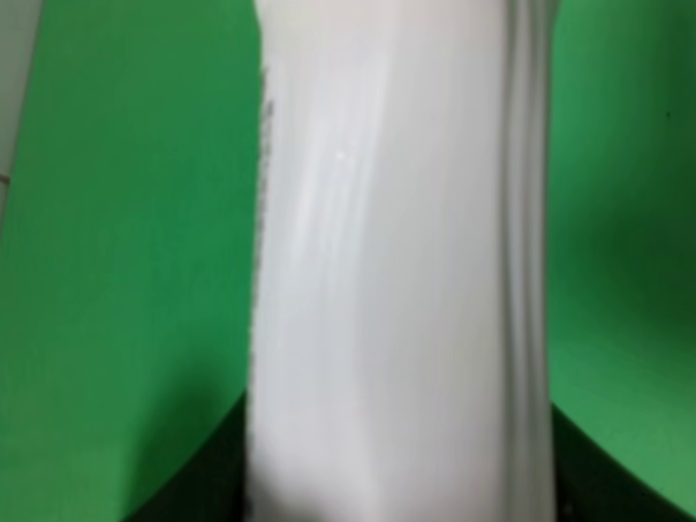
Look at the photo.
**Question:** At what distance from the camera does point (121, 492) appear?
a: 5.8 inches
b: 2.8 inches
c: 1.4 inches
d: 11.7 inches
**Answer:** d

**Question:** Is point (88, 161) less than 6 inches away from where the picture was taken?
a: Yes
b: No
**Answer:** b

**Question:** is point (53, 303) further away than 26 inches from cam
a: No
b: Yes
**Answer:** a

**Question:** Which one is more distant from the lens: point (104, 429) or point (42, 300)?
a: point (104, 429)
b: point (42, 300)
**Answer:** b

